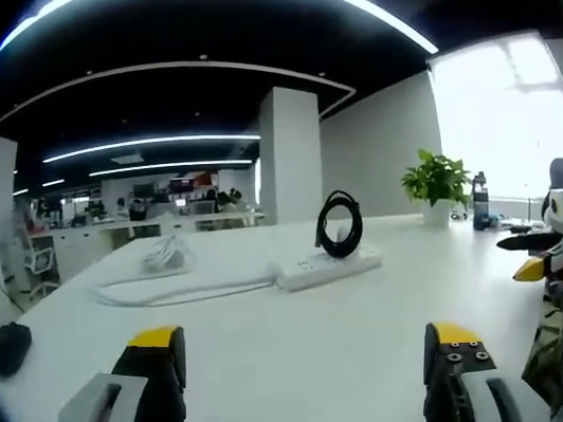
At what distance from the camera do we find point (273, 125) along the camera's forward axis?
3.169 m

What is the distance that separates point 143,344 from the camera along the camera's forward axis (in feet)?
0.245

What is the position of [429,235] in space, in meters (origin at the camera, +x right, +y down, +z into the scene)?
(0.504, 0.077, 0.648)

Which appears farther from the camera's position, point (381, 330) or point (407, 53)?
point (407, 53)

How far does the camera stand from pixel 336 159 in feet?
12.801

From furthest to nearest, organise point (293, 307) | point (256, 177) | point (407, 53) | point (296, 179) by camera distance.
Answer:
point (256, 177)
point (296, 179)
point (407, 53)
point (293, 307)

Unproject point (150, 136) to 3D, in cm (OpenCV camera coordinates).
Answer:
(-280.4, -160.5, 403.6)

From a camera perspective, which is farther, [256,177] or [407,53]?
[256,177]

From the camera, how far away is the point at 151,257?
1.303 feet

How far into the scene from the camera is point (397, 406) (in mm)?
85

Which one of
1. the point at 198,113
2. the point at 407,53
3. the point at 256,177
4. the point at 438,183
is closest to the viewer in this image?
the point at 438,183

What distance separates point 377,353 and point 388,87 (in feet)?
11.237

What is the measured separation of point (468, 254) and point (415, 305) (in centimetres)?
31.7

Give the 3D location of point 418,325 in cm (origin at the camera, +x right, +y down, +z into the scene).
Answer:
(13.5, 11.3, 17.2)

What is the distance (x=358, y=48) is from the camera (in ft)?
7.049

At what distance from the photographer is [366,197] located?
324.0cm

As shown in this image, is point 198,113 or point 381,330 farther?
point 198,113

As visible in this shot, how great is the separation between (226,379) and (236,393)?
0.058ft

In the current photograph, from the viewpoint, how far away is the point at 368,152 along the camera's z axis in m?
3.136

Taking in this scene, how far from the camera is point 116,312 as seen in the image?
0.216m

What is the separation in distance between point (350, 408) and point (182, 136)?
4993 millimetres

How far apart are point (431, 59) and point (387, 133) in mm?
1282

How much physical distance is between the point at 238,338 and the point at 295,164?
3.231m
